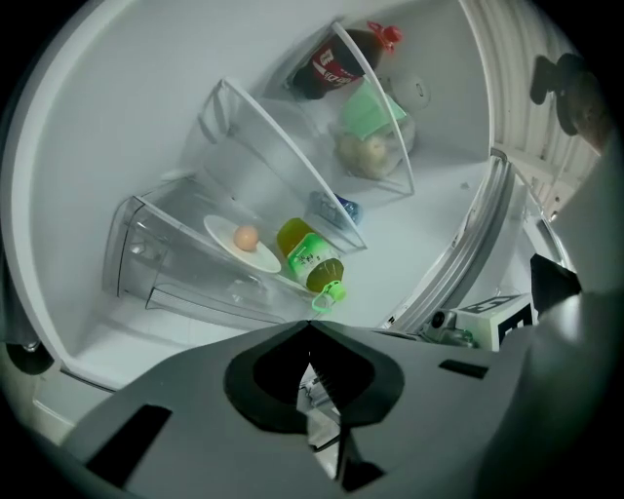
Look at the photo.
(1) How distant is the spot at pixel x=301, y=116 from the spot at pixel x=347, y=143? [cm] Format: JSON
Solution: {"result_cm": 16}
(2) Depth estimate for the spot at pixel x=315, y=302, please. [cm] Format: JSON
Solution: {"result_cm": 27}
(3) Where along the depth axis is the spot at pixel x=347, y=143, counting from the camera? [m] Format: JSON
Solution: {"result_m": 0.39}
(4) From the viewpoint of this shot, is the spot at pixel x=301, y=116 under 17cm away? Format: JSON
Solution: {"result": false}
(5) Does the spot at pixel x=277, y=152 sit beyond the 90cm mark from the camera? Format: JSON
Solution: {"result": false}
